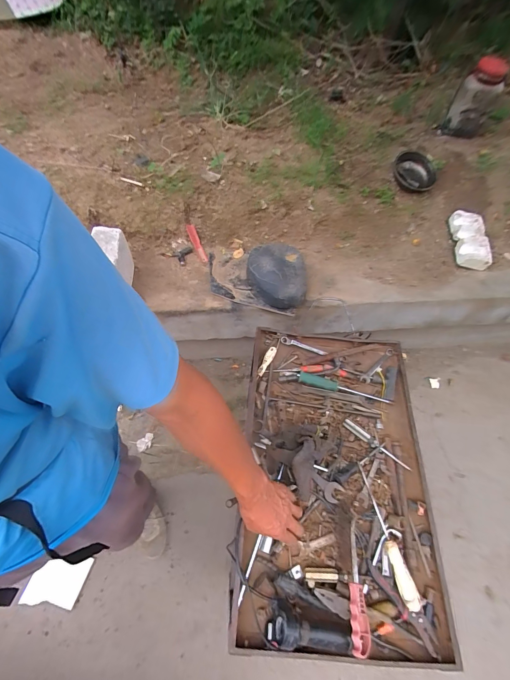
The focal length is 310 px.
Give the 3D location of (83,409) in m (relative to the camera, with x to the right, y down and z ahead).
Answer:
(-0.144, 0.058, 0.258)

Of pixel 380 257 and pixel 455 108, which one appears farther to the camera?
pixel 455 108

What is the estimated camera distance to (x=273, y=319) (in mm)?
1277

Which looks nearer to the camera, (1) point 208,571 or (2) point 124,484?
(2) point 124,484

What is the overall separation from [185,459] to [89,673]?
67.7cm

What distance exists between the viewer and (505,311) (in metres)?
1.394

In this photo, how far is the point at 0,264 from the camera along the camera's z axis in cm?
14.7

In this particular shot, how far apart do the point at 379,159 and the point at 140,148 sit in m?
1.232

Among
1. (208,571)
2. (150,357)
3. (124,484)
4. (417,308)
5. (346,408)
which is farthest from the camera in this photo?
(417,308)

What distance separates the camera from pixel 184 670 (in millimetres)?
966

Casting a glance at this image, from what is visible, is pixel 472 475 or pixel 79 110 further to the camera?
pixel 79 110

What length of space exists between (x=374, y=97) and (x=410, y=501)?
235.3 cm

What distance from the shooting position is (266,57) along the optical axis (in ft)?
6.087

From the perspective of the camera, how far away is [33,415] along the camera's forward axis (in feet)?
0.825

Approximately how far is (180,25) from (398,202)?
66.21 inches

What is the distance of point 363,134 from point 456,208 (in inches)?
28.36

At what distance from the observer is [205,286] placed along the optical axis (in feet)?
4.040

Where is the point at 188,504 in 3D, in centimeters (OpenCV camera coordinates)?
(-26.8, 66.4, 123.9)

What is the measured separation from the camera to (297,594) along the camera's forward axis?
1.834ft

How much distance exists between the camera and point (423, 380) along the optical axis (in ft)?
5.322

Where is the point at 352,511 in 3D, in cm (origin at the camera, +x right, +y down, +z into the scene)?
(20.4, 36.0, 64.6)

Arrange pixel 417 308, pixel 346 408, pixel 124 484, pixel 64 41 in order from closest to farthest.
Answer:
pixel 124 484 < pixel 346 408 < pixel 417 308 < pixel 64 41

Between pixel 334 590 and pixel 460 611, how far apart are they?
3.125 ft
